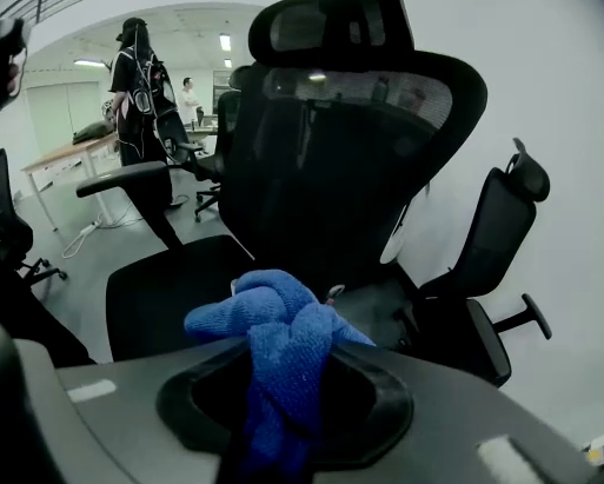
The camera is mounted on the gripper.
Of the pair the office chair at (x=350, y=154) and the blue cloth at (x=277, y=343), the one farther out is the office chair.
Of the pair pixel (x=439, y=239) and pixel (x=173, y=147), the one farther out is pixel (x=173, y=147).
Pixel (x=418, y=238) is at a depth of 1.169 meters.
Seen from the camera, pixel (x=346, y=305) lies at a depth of 1.111 meters.
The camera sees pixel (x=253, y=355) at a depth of 0.077 meters.
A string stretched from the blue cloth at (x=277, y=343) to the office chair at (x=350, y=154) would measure 0.251 meters.
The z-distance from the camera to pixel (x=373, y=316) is 1.077 meters.
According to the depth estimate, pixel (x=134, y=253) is 1.046 meters from the camera.
